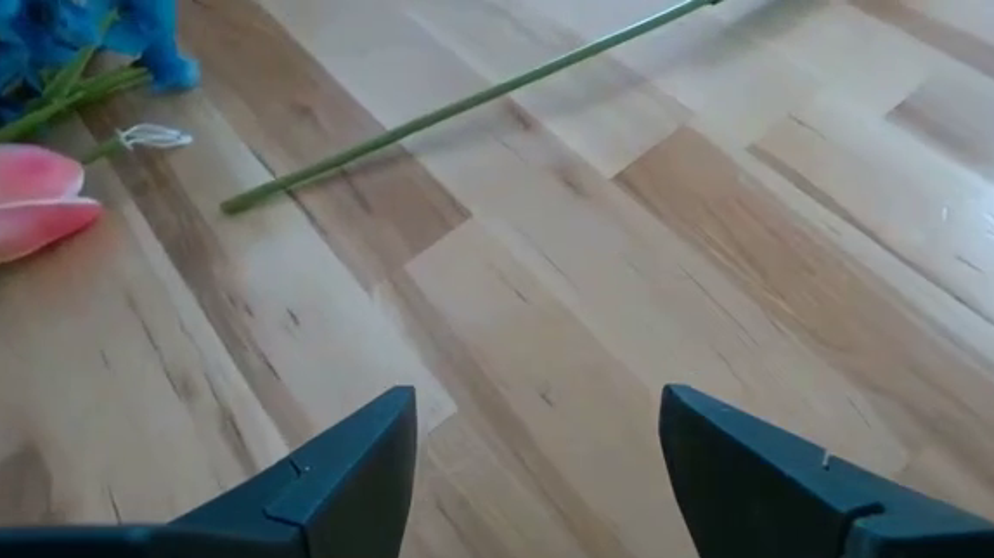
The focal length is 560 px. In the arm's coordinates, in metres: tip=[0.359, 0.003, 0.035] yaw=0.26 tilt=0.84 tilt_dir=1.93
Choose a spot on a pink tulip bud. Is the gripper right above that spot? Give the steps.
Pink tulip bud: at (7, 200)
Spot straight below the gripper: (552, 464)
Error right in the picture ≈ -0.166 m
Error up in the picture ≈ 0.076 m
Picture right, in the arm's axes = (cos(yaw), sin(yaw)) = (cos(0.26), sin(0.26)) = (0.966, 0.257)
Picture up, in the arm's axes = (-sin(yaw), cos(yaw)) = (-0.257, 0.966)
Move = error right · picture right + error up · picture up = -0.166 · (0.966, 0.257) + 0.076 · (-0.257, 0.966) = (-0.180, 0.031) m
Target = tip + move = (0.359, 0.003) + (-0.180, 0.031) = (0.179, 0.034) m
Distance to move = √((-0.180)² + 0.031²) = 0.183 m
Lined up (within 0.02 m)? 0.183 ≥ 0.02, so no
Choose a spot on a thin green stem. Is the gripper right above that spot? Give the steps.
Thin green stem: at (449, 111)
Spot straight below the gripper: (552, 464)
Error right in the picture ≈ -0.033 m
Error up in the picture ≈ 0.129 m
Picture right, in the arm's axes = (cos(yaw), sin(yaw)) = (cos(0.26), sin(0.26)) = (0.966, 0.257)
Picture up, in the arm's axes = (-sin(yaw), cos(yaw)) = (-0.257, 0.966)
Move = error right · picture right + error up · picture up = -0.033 · (0.966, 0.257) + 0.129 · (-0.257, 0.966) = (-0.065, 0.116) m
Target = tip + move = (0.359, 0.003) + (-0.065, 0.116) = (0.294, 0.119) m
Distance to move = √((-0.065)² + 0.116²) = 0.133 m
Lined up (within 0.02 m)? 0.133 ≥ 0.02, so no
